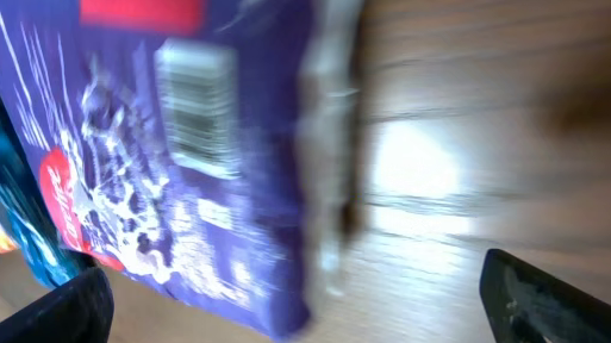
jaw alignment to the white barcode at (199,103) (mm; use signs: + is right and down) = [-21, -41]
the purple package at (145,150) fingertip range (mm) = 57
the white barcode at (199,103) depth (from camera) (mm) = 98
